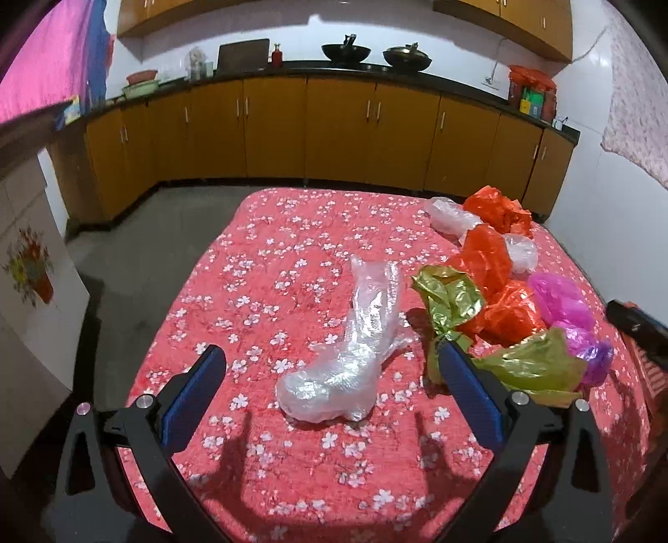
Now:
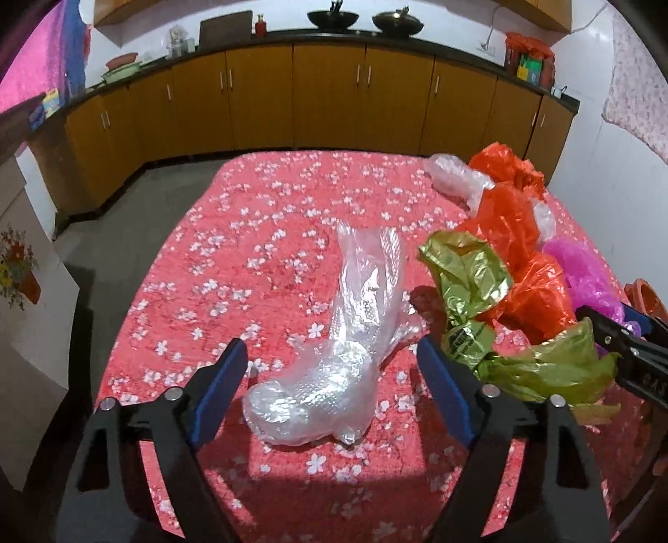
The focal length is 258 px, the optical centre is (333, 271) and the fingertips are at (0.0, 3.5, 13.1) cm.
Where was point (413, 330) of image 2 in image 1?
[407, 340]
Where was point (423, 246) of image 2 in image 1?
[416, 276]
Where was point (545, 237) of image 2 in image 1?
[528, 268]
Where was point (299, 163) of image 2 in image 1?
[315, 201]
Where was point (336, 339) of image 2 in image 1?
[349, 341]
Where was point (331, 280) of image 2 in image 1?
[344, 301]
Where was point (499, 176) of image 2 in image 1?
[489, 215]
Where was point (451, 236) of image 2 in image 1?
[437, 269]
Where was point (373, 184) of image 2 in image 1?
[379, 223]
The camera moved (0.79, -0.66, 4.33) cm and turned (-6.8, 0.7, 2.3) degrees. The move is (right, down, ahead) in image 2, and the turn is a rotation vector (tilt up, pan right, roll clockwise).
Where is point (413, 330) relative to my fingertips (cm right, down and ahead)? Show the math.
Same point in image 1: (407, 340)
Lens distortion: small
With the camera's turn undone = (407, 340) rotated by (6.8, -0.7, -2.3) degrees = (404, 305)
Disparity in y = 305 - 330 = -25 px
Pixels from centre = 305 - 271 = 34 px
Depth = (focal length · move down - pixels from centre · move ahead) / disparity = (258 · (-0.66) - 34 · 4.33) / (-25) = (-170.28 - 147.22) / (-25) = -317.5 / (-25) = 12.7 cm
Right of the camera ≈ 4.1 cm
Down from the camera ≈ 3.0 cm
Offset = (right, down, depth) - fingertips = (4.1, 3.0, 12.7) - (0.0, 3.5, 13.1) = (4.1, -0.5, -0.4) cm
If I closed now, would that point be between the fingertips? maybe
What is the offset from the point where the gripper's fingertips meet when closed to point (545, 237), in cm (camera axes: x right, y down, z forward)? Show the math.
Same point in image 1: (528, 268)
Lens distortion: too large to triangulate
Depth by eye ≈ 19.2 cm
Right of the camera ≈ 21.2 cm
Down from the camera ≈ -3.4 cm
Offset = (right, down, depth) - fingertips = (21.2, -3.4, 19.2) - (0.0, 3.5, 13.1) = (21.2, -6.9, 6.1) cm
If I closed now, would that point be between the fingertips? no
